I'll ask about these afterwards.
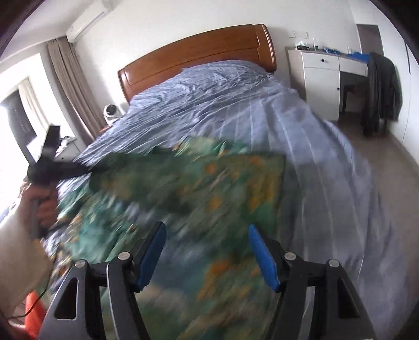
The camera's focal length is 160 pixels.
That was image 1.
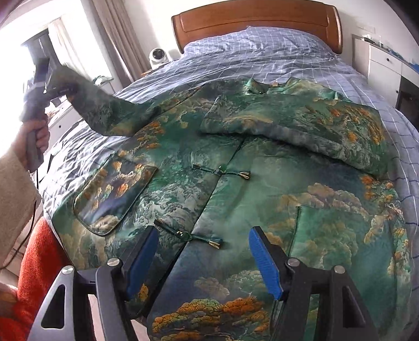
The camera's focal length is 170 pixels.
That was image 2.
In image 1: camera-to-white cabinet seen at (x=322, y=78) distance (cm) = 101
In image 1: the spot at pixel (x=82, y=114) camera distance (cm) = 174
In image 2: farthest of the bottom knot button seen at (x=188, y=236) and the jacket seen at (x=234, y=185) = jacket
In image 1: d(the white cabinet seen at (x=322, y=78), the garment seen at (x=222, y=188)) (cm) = 166
